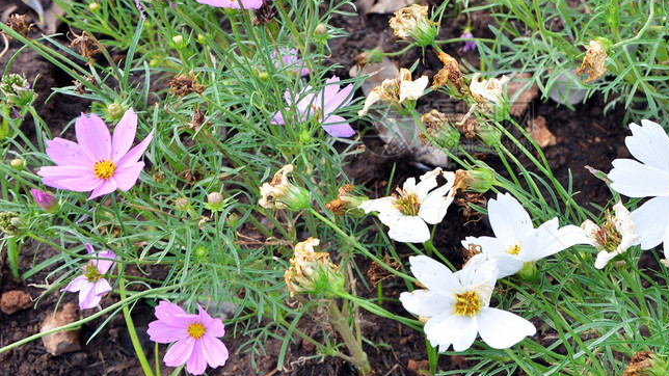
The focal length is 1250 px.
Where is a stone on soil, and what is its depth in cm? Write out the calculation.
Pixel: (61, 337)
Endpoints: (56, 355), (68, 302)
Apparent span = sqrt((68 - 56)^2 + (355 - 302)^2) = 54 px
Physical span: about 2.9 cm
Distance from the camera = focal length * physical span / apparent span = 1250 * 2.9 / 54 = 67.1 cm
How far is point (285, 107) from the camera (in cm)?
59.4
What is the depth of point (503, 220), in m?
0.527
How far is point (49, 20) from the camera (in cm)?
78.9
